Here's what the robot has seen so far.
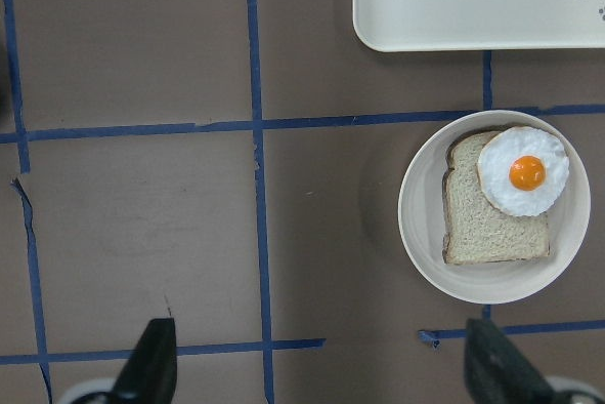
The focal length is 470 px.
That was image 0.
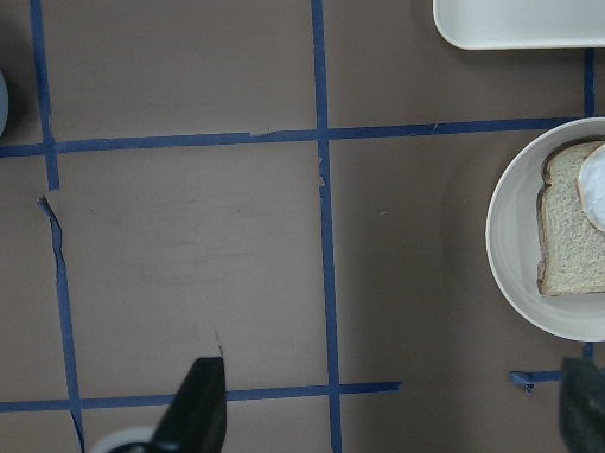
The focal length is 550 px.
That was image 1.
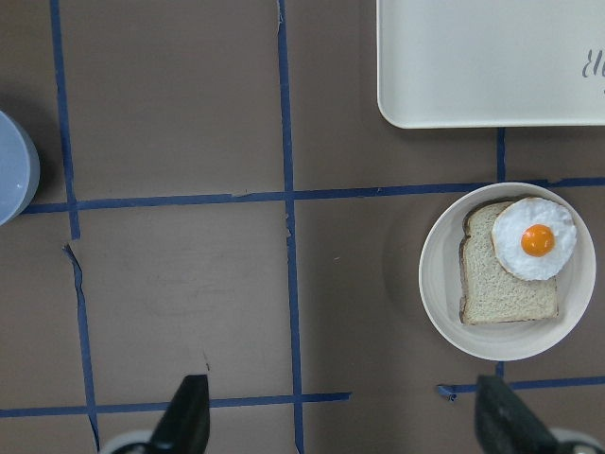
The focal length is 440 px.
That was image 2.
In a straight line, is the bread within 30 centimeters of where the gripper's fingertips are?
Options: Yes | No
No
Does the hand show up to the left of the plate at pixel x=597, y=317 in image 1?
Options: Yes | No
Yes
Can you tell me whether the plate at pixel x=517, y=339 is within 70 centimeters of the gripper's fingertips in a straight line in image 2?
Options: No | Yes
Yes
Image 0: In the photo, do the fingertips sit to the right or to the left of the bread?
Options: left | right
left
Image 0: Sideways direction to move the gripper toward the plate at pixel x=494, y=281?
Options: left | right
right
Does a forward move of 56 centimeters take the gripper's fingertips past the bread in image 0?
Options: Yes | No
Yes
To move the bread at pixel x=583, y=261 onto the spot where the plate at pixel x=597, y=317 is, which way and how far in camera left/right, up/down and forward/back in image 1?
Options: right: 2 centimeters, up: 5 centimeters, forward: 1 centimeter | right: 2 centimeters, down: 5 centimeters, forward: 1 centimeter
right: 2 centimeters, down: 5 centimeters, forward: 1 centimeter
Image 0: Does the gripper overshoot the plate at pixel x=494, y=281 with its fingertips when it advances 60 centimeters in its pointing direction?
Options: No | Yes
Yes
